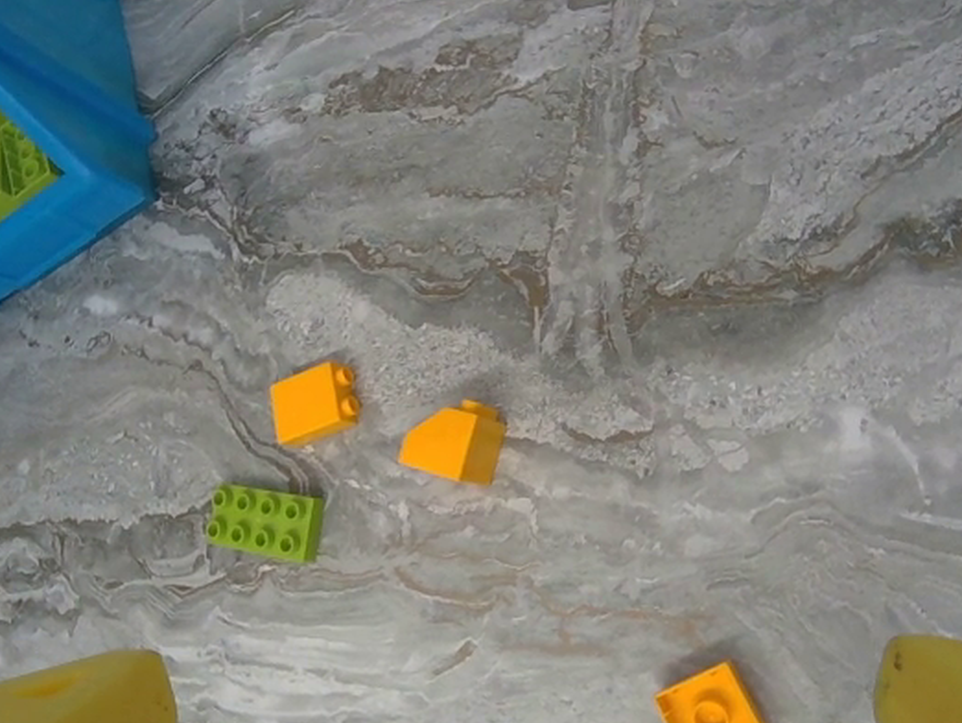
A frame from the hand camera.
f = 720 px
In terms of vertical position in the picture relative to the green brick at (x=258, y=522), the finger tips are further down.
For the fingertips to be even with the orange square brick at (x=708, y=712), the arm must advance 12.2 cm.
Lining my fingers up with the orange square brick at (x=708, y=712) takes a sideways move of 7.0 cm to the right.
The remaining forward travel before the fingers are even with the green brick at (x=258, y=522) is 23.2 cm.
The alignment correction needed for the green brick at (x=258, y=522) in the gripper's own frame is 13.0 cm to the left and 13.5 cm down.
